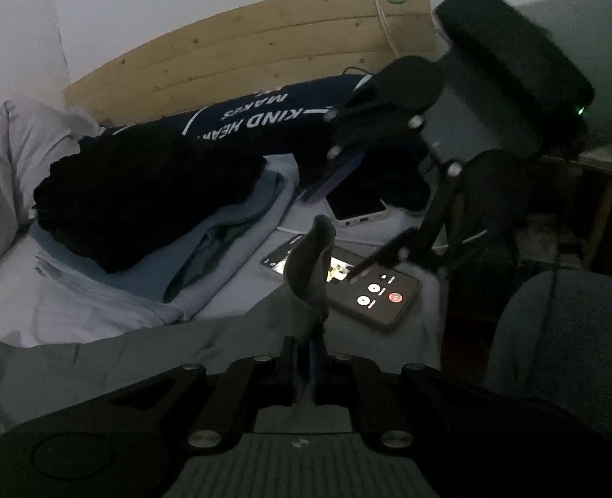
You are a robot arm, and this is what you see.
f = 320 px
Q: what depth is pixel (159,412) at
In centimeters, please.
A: 6.4
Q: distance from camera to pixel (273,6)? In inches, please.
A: 26.1
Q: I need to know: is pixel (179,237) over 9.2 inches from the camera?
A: yes
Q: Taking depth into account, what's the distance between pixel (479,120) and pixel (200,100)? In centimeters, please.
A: 90.9
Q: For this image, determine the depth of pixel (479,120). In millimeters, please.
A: 150
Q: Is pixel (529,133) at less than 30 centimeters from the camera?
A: yes
